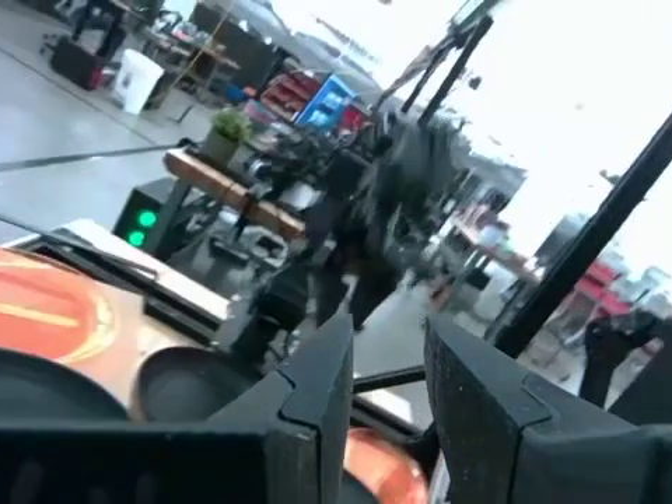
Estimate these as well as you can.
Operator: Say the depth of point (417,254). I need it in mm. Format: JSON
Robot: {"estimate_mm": 447}
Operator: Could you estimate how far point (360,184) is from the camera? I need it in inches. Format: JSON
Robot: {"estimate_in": 18.9}
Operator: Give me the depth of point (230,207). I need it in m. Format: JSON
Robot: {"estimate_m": 1.893}
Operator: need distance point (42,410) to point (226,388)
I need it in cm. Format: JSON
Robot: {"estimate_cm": 40.3}
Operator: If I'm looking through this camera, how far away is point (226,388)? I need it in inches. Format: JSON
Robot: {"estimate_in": 27.1}
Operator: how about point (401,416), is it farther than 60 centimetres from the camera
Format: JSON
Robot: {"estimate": true}
